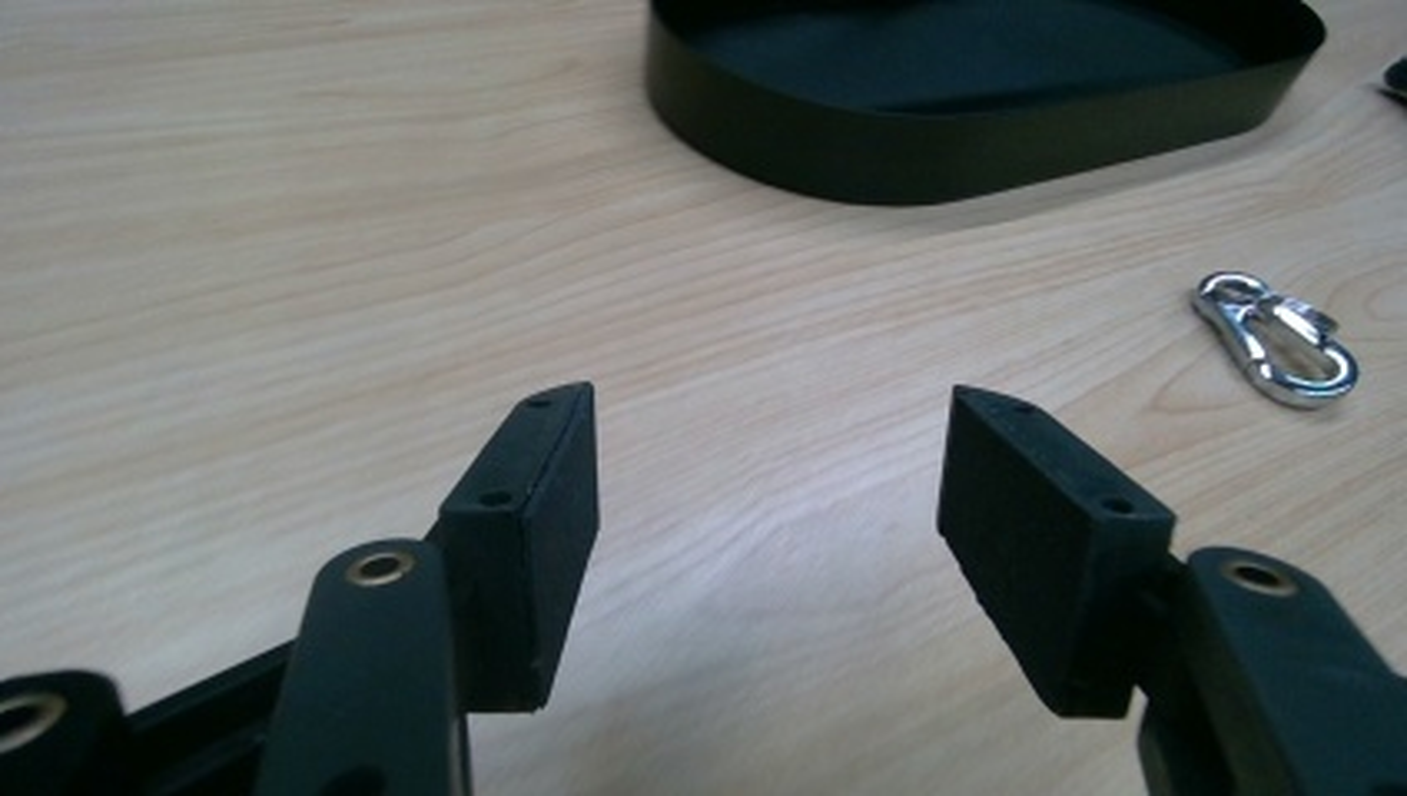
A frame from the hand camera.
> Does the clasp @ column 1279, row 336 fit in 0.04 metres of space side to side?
Yes
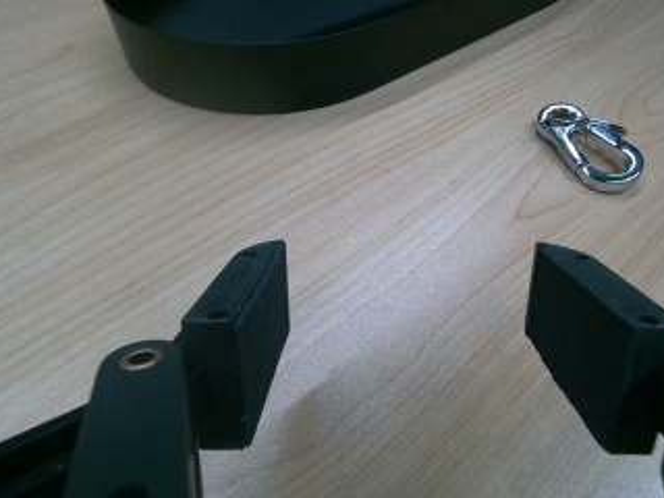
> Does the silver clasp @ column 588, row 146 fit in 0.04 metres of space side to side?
Yes
